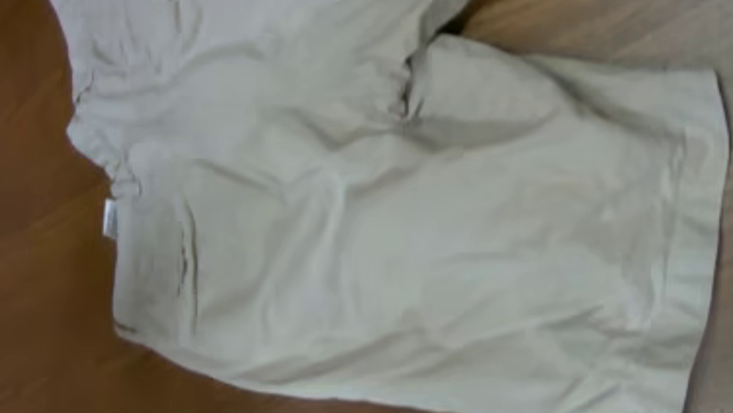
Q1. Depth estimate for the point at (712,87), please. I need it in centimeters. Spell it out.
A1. thirty-three centimetres

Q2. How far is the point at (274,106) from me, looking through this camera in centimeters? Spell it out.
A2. fifty-two centimetres

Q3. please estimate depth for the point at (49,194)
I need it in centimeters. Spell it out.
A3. seventy-two centimetres

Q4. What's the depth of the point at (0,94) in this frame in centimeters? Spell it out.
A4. seventy-four centimetres

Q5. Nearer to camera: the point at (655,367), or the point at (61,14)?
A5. the point at (655,367)

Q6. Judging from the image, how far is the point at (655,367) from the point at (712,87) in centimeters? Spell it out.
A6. sixteen centimetres

